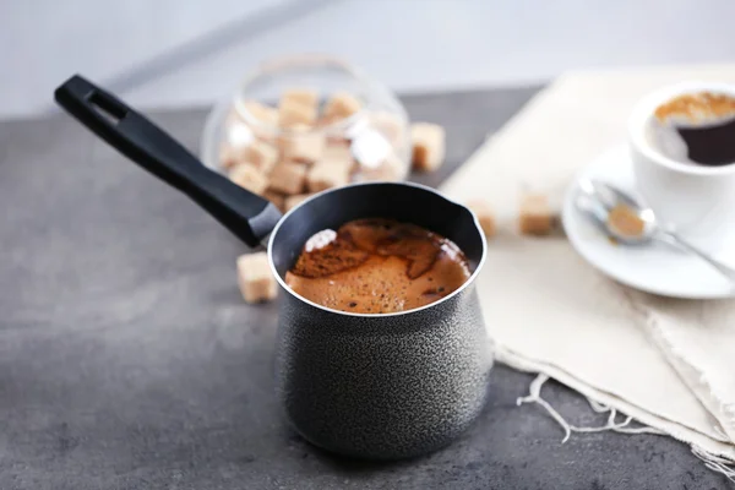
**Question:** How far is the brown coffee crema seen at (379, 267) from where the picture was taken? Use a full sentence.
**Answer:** By my estimate, the brown coffee crema seen at (379, 267) is 64.6 centimeters from the camera.

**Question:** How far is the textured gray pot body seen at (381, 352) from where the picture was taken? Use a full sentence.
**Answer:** By my estimate, the textured gray pot body seen at (381, 352) is 60.7 centimeters from the camera.

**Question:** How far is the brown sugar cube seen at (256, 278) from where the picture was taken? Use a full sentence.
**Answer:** By my estimate, the brown sugar cube seen at (256, 278) is 71.8 centimeters from the camera.

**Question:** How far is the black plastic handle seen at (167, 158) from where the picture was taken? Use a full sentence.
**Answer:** By my estimate, the black plastic handle seen at (167, 158) is 66.7 centimeters from the camera.

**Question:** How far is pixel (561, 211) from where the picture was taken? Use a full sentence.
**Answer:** By my estimate, pixel (561, 211) is 76.1 centimeters from the camera.

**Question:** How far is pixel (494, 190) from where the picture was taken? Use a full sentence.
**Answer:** By my estimate, pixel (494, 190) is 78.1 centimeters from the camera.

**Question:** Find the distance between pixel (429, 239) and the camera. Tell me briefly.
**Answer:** The depth of pixel (429, 239) is 66.4 centimeters.

